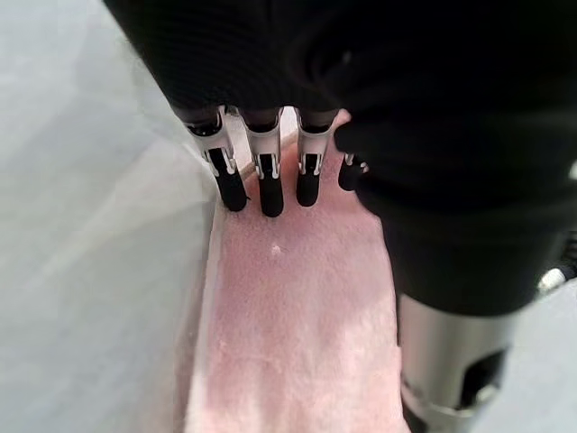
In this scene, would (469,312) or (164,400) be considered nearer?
(469,312)

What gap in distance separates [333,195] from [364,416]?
15.1 centimetres

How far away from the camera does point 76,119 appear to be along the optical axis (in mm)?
138

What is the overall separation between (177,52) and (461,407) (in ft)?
0.388

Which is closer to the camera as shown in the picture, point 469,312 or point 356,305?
point 469,312

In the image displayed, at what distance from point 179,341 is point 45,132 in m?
0.136

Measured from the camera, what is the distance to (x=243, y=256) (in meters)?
0.197

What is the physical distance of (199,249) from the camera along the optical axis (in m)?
0.188

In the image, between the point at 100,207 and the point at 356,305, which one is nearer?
the point at 100,207

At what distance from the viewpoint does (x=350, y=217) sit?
212 mm

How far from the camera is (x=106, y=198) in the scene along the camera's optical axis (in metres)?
0.150

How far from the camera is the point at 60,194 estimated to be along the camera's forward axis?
0.137 metres

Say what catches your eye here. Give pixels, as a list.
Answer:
- towel (297, 334)

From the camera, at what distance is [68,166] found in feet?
0.453

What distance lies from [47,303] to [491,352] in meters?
0.183

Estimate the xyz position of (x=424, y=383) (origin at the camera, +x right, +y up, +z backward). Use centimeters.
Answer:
(3.7, -4.3, -8.1)

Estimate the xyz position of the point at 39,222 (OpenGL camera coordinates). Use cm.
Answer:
(-12.0, 0.5, -13.3)

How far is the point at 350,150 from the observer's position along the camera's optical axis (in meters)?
0.068
